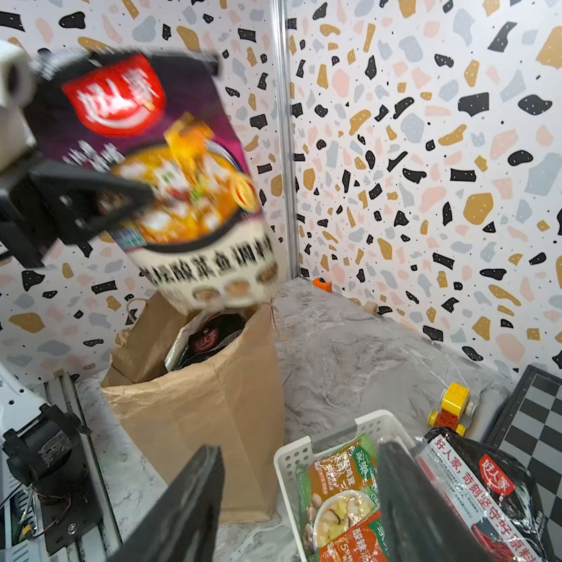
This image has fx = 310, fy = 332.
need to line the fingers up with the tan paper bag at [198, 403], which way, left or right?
left
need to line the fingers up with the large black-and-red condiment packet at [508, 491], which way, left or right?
right
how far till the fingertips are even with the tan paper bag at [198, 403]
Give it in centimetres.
20.5 cm
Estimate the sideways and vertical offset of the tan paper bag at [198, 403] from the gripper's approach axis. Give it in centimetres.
left: 12.2 cm and down: 19.8 cm
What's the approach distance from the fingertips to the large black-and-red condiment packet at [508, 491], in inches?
6.5 in
